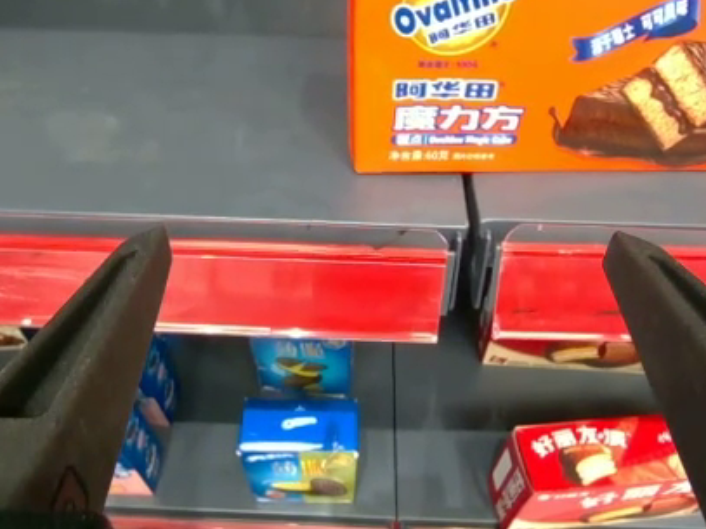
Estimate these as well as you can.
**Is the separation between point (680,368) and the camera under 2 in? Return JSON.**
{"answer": false}

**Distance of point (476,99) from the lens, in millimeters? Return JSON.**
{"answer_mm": 208}

